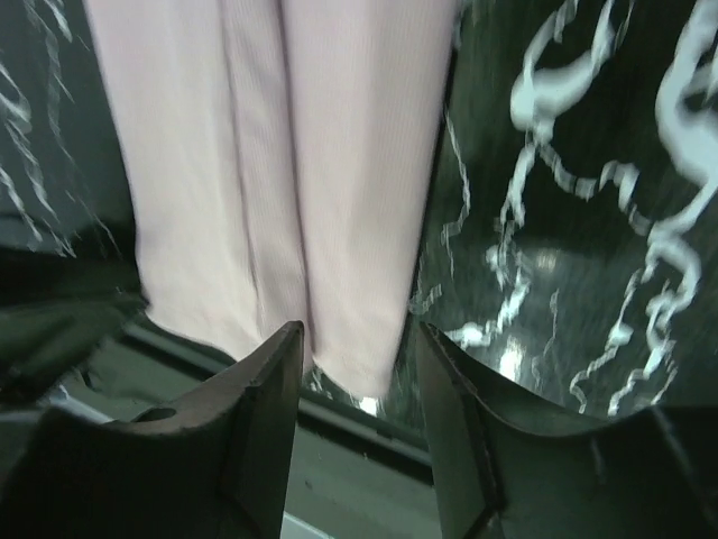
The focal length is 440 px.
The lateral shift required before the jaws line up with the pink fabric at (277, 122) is 31 millimetres left.
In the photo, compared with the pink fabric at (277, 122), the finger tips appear lower.
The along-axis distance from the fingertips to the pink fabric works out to 74 millimetres.
